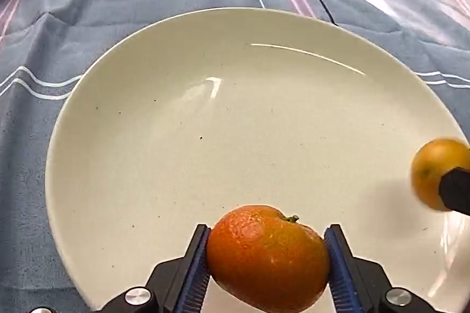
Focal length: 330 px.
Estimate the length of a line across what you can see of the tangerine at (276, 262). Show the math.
Real size ≈ 4.2 cm
Opposite edges: (212, 230), (326, 287)
Size in the image = √((326 - 212)² + (287 - 230)²) = 127 px
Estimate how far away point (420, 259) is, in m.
0.18
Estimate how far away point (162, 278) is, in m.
0.09
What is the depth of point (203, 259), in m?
0.10
